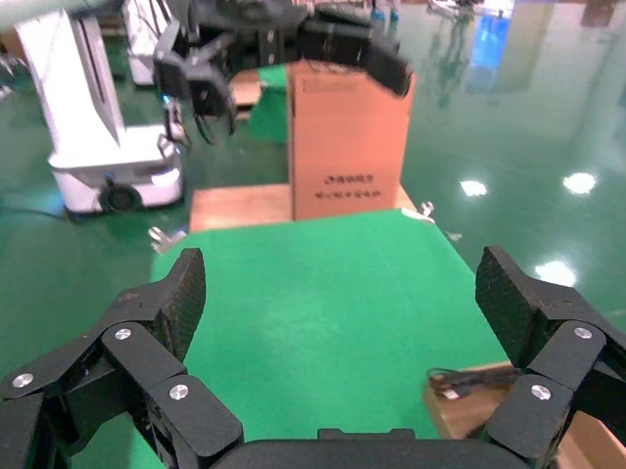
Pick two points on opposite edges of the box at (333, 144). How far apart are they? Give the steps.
Real span ≈ 38.8 cm
Edges: (289, 139), (404, 152)
Apparent span = √((404 − 289)² + (152 − 139)²) = 116 px
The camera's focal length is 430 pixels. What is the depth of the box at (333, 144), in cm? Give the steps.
Depth = focal length × real span / apparent span = 430 × 38.8 / 116 = 143.8 cm
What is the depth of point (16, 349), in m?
1.434
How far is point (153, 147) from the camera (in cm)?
198.3
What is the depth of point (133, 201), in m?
2.007
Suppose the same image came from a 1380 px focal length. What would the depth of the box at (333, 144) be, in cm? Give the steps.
Depth = focal length × real span / apparent span = 1380 × 38.8 / 116 = 461.6 cm
